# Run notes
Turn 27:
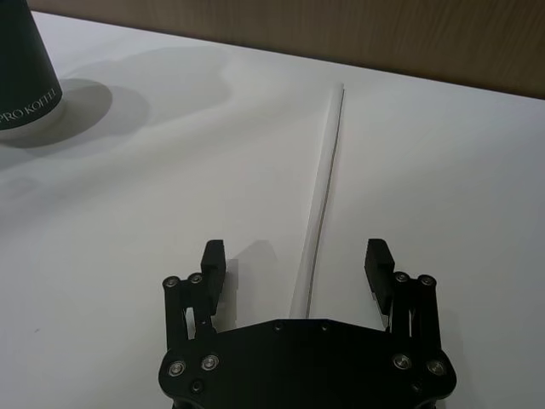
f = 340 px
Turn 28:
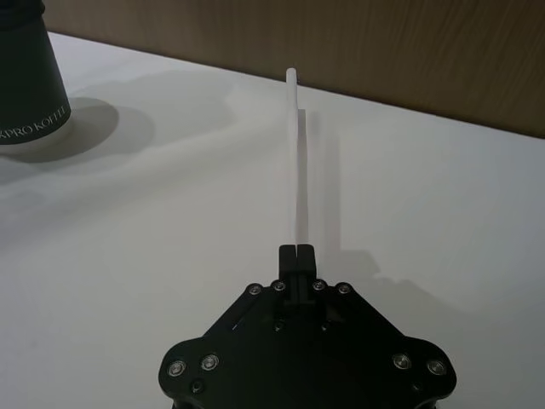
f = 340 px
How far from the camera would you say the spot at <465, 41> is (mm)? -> 264 mm
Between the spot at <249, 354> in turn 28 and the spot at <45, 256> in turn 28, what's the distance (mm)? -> 154 mm
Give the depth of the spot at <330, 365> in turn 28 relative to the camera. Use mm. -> 106 mm
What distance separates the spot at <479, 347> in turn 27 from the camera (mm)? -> 163 mm
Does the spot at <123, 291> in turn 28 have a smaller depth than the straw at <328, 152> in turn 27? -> yes
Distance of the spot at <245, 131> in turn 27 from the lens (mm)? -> 262 mm
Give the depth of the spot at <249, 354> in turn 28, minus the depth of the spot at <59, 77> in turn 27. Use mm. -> -194 mm
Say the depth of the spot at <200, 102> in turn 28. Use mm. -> 315 mm
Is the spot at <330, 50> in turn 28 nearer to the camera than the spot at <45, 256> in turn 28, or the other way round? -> the spot at <45, 256> in turn 28
